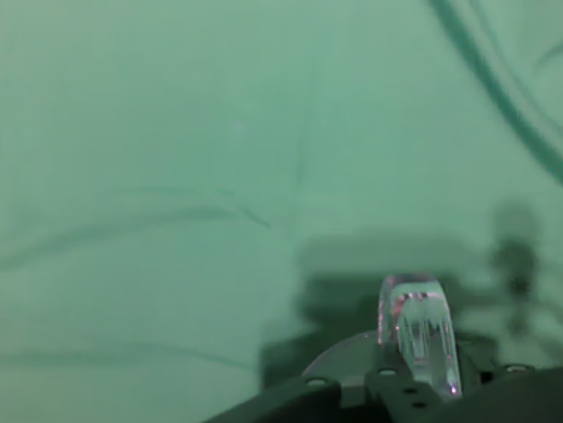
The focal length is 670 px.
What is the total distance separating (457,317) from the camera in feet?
1.378

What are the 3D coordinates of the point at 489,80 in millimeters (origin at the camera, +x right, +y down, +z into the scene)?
(130, -81, 410)

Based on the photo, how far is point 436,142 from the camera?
41.3 cm

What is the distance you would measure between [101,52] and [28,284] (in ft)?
0.480

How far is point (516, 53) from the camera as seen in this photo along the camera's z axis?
410 mm

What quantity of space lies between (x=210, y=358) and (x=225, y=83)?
0.169 meters

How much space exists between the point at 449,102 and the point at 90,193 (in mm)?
227

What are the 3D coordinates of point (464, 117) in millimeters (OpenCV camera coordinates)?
(115, -59, 413)

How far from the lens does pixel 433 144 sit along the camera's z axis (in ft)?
1.356

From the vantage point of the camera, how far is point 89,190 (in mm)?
411

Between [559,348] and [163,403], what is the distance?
9.95 inches

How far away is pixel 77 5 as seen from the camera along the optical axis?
40.7cm

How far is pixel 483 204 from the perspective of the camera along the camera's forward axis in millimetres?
416

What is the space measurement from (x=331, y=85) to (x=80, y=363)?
22.8cm

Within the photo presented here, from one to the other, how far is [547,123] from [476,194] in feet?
0.205

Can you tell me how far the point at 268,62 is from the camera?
0.410 metres

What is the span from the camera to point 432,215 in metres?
0.416

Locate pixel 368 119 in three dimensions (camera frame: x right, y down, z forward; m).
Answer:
(0.054, -0.057, 0.412)
